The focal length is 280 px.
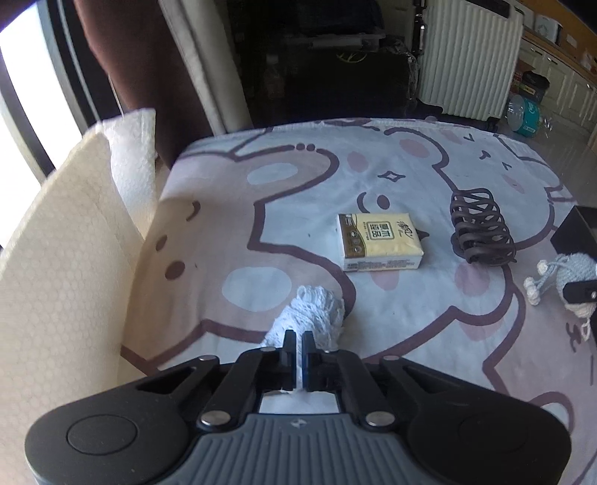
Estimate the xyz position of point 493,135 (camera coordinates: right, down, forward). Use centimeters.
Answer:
(38.0, -26.9, 39.4)

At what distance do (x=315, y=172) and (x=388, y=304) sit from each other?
0.20 metres

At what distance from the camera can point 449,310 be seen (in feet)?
0.73

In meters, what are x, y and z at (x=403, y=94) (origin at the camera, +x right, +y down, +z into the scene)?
(0.296, -0.502, 0.623)

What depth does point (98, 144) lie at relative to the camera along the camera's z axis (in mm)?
192

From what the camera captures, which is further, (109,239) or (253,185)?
(253,185)

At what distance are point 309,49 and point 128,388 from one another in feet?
2.54

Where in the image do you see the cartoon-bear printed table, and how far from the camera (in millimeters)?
(299, 168), 345 millimeters

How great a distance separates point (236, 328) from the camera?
0.23m

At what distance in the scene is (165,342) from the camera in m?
0.23

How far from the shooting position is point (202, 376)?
81 millimetres

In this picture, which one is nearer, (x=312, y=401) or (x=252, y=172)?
(x=312, y=401)

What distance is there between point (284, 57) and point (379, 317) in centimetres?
67.1

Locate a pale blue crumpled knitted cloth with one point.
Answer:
(310,313)

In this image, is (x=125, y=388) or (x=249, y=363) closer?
(x=125, y=388)

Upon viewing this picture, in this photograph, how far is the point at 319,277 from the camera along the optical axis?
251mm

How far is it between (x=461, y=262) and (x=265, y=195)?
0.762 feet

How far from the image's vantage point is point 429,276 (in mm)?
244

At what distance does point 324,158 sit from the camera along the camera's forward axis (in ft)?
1.16
